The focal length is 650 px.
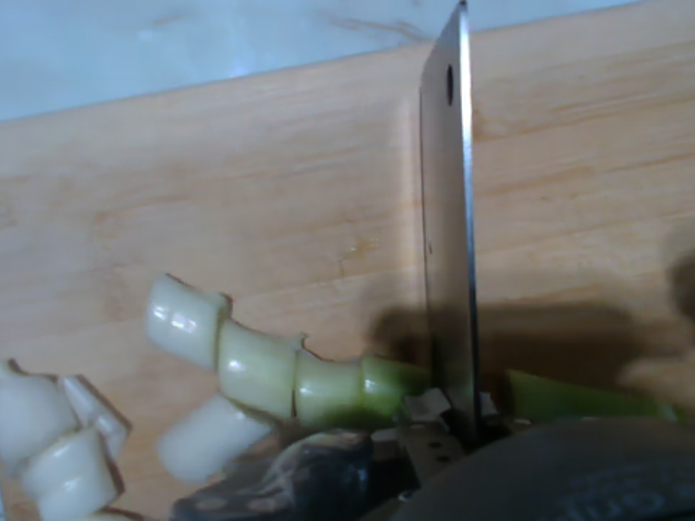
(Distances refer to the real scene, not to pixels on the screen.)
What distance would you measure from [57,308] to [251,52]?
121 mm

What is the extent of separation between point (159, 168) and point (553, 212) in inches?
5.71

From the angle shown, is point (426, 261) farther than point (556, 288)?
No

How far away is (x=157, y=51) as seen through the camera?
0.253 m

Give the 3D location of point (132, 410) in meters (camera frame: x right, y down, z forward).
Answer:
(-0.080, 0.056, 0.241)

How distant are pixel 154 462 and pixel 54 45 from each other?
0.536 feet

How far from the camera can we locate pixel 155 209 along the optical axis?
23.7 centimetres

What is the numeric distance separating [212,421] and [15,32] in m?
0.166

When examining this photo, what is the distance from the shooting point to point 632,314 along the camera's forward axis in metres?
0.248

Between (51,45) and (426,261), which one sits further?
(51,45)

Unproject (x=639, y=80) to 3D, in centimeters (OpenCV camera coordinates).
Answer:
(10.6, -6.6, 24.2)

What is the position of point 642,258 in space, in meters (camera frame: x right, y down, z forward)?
(0.109, -0.001, 0.247)

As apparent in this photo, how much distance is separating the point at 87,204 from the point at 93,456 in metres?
0.090

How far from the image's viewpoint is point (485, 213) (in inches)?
9.57

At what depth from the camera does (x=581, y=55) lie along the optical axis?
0.790 feet

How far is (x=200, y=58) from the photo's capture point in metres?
0.254

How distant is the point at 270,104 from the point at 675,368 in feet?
0.591

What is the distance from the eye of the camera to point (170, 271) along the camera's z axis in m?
0.239

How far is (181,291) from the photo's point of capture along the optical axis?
236 mm

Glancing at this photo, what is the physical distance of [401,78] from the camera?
23.8cm
